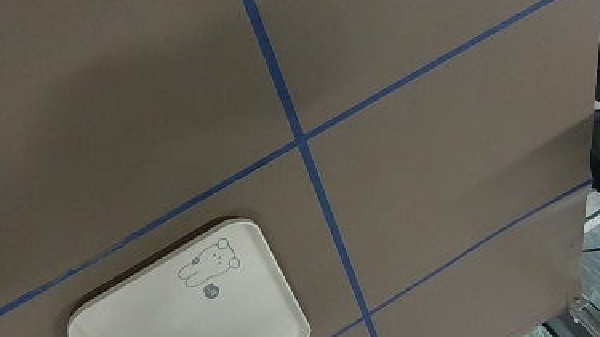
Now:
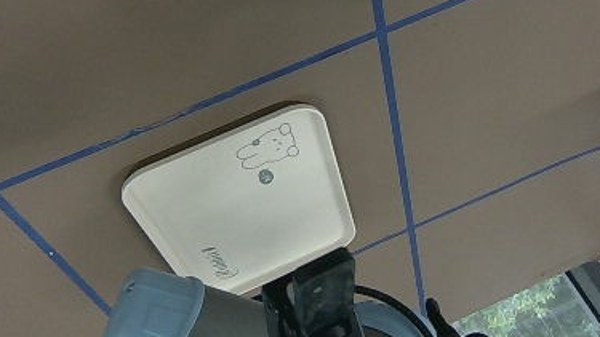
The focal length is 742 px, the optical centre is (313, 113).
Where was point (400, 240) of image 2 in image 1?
[358, 329]
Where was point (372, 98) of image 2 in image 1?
[303, 201]
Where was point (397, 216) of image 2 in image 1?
[350, 307]
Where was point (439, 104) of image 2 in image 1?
[370, 197]
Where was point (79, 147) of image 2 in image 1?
[19, 294]
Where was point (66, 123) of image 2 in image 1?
[3, 274]
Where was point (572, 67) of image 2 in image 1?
[491, 143]
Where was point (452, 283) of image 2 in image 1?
out of view
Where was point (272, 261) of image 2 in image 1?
out of view
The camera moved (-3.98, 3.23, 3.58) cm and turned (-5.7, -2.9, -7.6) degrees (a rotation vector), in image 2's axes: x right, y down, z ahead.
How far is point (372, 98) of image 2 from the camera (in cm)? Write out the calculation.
In image 1: (303, 201)
Lens distortion: small
With the camera's turn undone = (303, 201) rotated by (5.7, 2.9, 7.6) degrees = (334, 127)
Disparity in x = 334 − 372 = -38 px
Pixels from centre = 334 − 313 = 21 px
Depth = (focal length × move right − pixels from centre × move ahead) / disparity = (742 × (-3.98) − 21 × 3.58) / (-38) = (-2953.16 − 75.18) / (-38) = -3028.34 / (-38) = 79.7 cm
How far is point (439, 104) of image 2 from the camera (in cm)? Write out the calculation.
In image 1: (370, 197)
Lens distortion: small
With the camera's turn undone = (370, 197) rotated by (5.7, 2.9, 7.6) degrees = (401, 133)
Disparity in x = 401 − 439 = -38 px
Pixels from centre = 401 − 313 = 88 px
Depth = (focal length × move right − pixels from centre × move ahead) / disparity = (742 × (-3.98) − 88 × 3.58) / (-38) = (-2953.16 − 315.04) / (-38) = -3268.2 / (-38) = 86.0 cm
